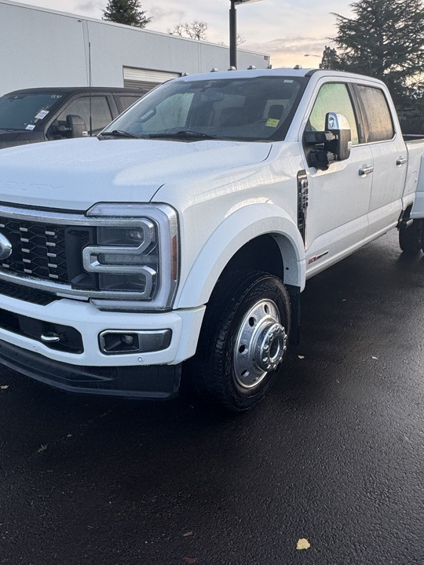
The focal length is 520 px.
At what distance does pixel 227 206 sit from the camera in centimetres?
272

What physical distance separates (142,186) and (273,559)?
1.68m

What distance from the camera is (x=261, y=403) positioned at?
3323mm

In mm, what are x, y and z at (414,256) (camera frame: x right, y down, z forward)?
(2666, -338, 6843)

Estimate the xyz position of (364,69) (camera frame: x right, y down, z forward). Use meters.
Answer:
(12.58, -17.58, 42.56)

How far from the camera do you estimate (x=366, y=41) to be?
42761mm

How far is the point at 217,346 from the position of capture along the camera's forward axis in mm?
2764

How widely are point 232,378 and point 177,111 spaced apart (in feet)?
7.42

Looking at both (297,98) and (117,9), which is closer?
(297,98)

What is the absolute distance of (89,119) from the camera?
22.3ft

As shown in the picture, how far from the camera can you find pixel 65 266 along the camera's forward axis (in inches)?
97.1

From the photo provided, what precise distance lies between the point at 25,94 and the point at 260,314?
5.55 meters

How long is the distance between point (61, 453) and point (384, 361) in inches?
93.7

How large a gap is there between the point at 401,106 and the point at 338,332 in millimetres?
44573

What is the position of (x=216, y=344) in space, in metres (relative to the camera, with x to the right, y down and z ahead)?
(0.02, 0.33, 2.76)

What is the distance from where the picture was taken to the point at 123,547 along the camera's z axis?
2.20m

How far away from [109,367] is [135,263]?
21.5 inches

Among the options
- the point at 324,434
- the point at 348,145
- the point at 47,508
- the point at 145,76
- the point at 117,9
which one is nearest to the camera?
the point at 47,508

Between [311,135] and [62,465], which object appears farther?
[311,135]

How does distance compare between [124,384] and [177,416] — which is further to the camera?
[177,416]

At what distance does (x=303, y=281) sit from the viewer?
3.50 m

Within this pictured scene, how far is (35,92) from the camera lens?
691 cm

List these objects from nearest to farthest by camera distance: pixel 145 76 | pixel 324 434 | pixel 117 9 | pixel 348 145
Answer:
pixel 324 434 < pixel 348 145 < pixel 145 76 < pixel 117 9
